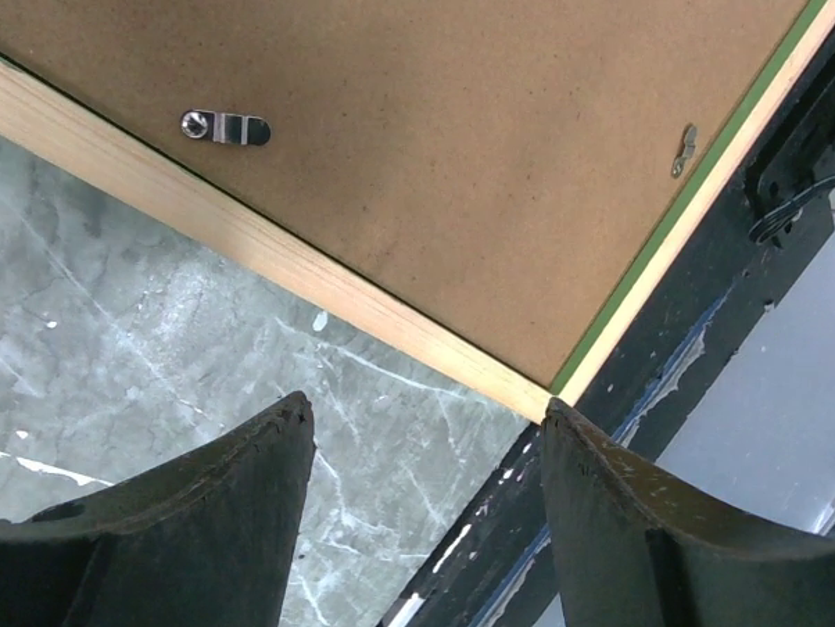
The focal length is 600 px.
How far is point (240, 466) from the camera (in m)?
0.098
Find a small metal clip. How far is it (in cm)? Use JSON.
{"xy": [229, 128], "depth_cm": 16.0}
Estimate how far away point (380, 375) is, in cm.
24.3
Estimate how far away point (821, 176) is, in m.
0.335
